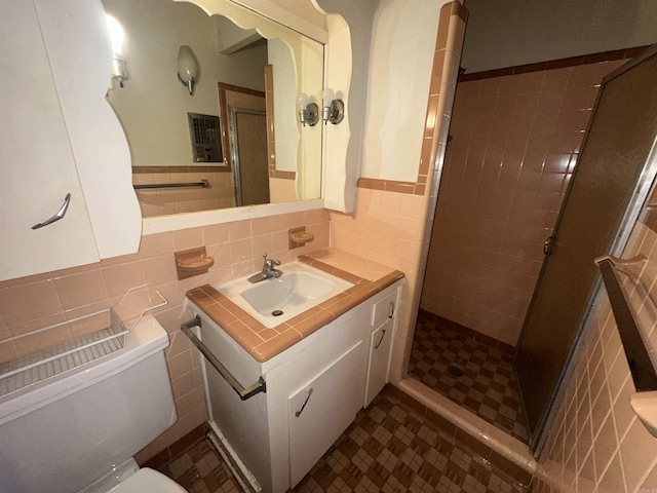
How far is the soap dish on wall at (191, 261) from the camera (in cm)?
99.0
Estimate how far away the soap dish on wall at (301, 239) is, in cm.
136.8
